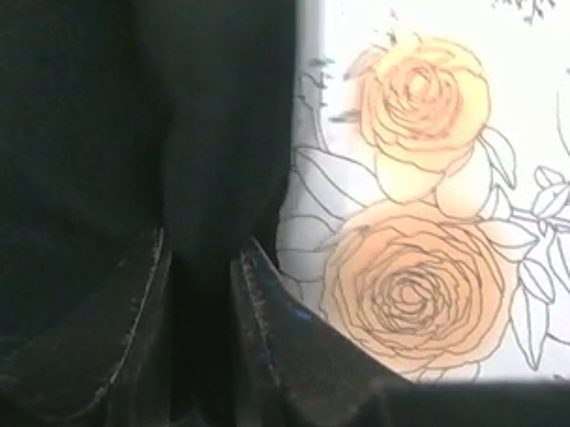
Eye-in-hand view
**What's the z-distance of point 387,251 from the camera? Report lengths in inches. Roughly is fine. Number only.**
6

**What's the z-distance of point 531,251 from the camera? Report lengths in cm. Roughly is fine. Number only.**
16

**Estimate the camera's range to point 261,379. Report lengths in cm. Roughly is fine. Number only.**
8

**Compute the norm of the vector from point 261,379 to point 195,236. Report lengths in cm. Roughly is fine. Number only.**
7

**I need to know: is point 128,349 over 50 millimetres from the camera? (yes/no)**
yes

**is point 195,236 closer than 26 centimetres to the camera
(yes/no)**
yes

